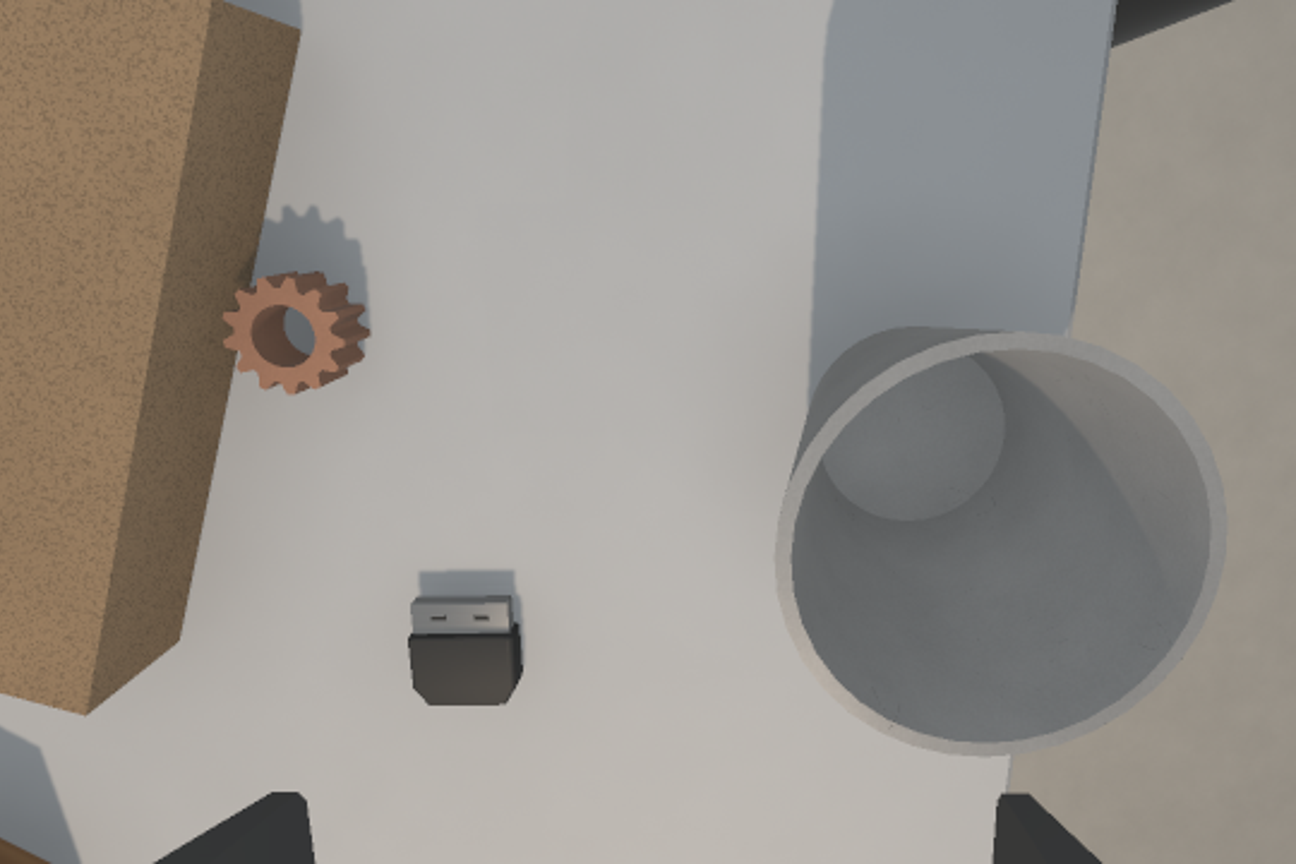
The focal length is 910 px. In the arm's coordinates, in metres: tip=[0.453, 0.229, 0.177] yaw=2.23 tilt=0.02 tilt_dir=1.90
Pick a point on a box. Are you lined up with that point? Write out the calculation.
Box: pixel (118, 315)
Where the gripper would land: (710, 416)
Error right in the image ≈ -0.128 m
Error up in the image ≈ 0.034 m
Image right, in the arm's axes = (cos(yaw), sin(yaw)) = (cos(2.23), sin(2.23)) = (-0.612, 0.790)
Image up, in the arm's axes = (-sin(yaw), cos(yaw)) = (-0.790, -0.612)
Move = error right · image right + error up · image up = -0.128 · (-0.612, 0.790) + 0.034 · (-0.790, -0.612) = (0.051, -0.122) m
New position = tip + move = (0.453, 0.229) + (0.051, -0.122) = (0.504, 0.107) m
Distance to move = √(0.051² + (-0.122)²) = 0.132 m
Lined up (within 0.02 m)? 0.132 ≥ 0.02, so no
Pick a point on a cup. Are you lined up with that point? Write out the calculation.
Cup: pixel (994, 536)
Where the gripper would land: (710, 416)
Error right in the image ≈ 0.074 m
Error up in the image ≈ -0.026 m
Image right, in the arm's axes = (cos(yaw), sin(yaw)) = (cos(2.23), sin(2.23)) = (-0.612, 0.790)
Image up, in the arm's axes = (-sin(yaw), cos(yaw)) = (-0.790, -0.612)
Move = error right · image right + error up · image up = 0.074 · (-0.612, 0.790) + (-0.026) · (-0.790, -0.612) = (-0.025, 0.074) m
New position = tip + move = (0.453, 0.229) + (-0.025, 0.074) = (0.428, 0.303) m
Distance to move = √((-0.025)² + 0.074²) = 0.078 m
Lined up (within 0.02 m)? 0.078 ≥ 0.02, so no
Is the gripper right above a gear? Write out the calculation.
Gear: pixel (274, 344)
Where the gripper would land: (710, 416)
Error right in the image ≈ -0.112 m
Error up in the image ≈ 0.022 m
Image right, in the arm's axes = (cos(yaw), sin(yaw)) = (cos(2.23), sin(2.23)) = (-0.612, 0.790)
Image up, in the arm's axes = (-sin(yaw), cos(yaw)) = (-0.790, -0.612)
Move = error right · image right + error up · image up = -0.112 · (-0.612, 0.790) + 0.022 · (-0.790, -0.612) = (0.051, -0.102) m
New position = tip + move = (0.453, 0.229) + (0.051, -0.102) = (0.504, 0.127) m
Distance to move = √(0.051² + (-0.102)²) = 0.114 m
Lined up (within 0.02 m)? 0.114 ≥ 0.02, so no
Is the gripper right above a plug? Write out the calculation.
Plug: pixel (464, 649)
Where the gripper would land: (710, 416)
Error right in the image ≈ -0.070 m
Error up in the image ≈ -0.064 m
Image right, in the arm's axes = (cos(yaw), sin(yaw)) = (cos(2.23), sin(2.23)) = (-0.612, 0.790)
Image up, in the arm's axes = (-sin(yaw), cos(yaw)) = (-0.790, -0.612)
Move = error right · image right + error up · image up = -0.070 · (-0.612, 0.790) + (-0.064) · (-0.790, -0.612) = (0.093, -0.016) m
New position = tip + move = (0.453, 0.229) + (0.093, -0.016) = (0.546, 0.213) m
Distance to move = √(0.093² + (-0.016)²) = 0.094 m
Lined up (within 0.02 m)? 0.094 ≥ 0.02, so no
